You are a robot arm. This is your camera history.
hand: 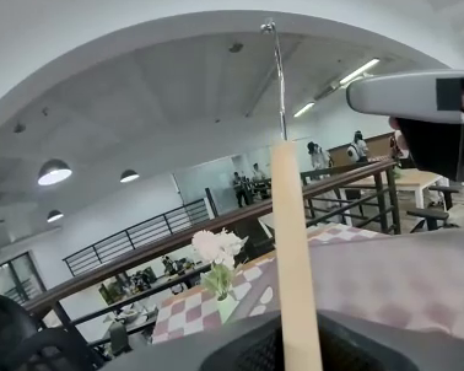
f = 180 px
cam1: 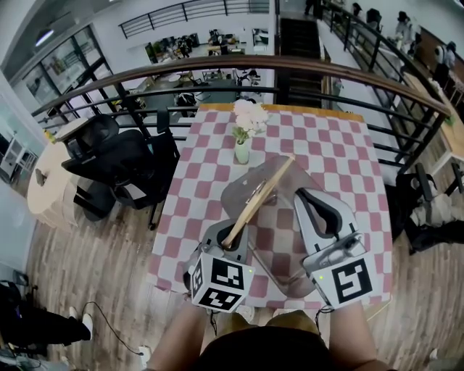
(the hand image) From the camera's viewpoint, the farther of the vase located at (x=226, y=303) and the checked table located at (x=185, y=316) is the checked table.
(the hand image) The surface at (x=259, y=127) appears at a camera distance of 654 cm.
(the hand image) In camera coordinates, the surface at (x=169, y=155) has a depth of 605 cm.
